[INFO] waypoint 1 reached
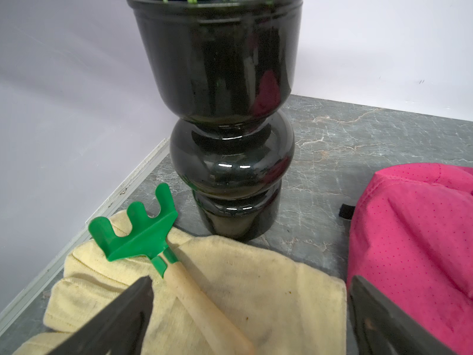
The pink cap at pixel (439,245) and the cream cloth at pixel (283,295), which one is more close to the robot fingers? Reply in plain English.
The nearer one: the cream cloth.
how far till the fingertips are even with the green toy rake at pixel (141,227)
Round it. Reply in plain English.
Roughly 10 centimeters.
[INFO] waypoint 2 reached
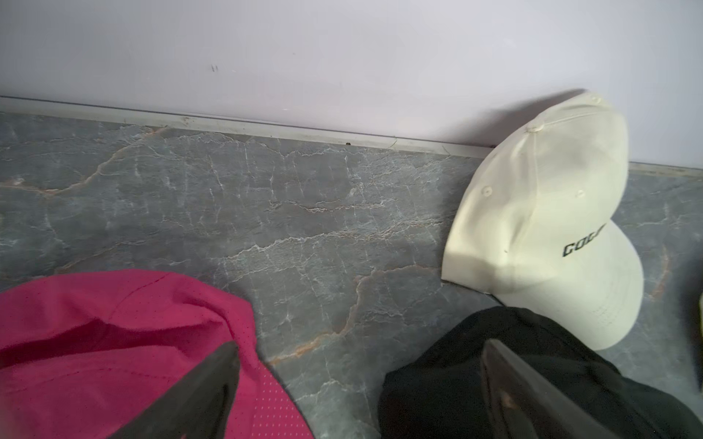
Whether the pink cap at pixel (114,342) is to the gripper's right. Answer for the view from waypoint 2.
no
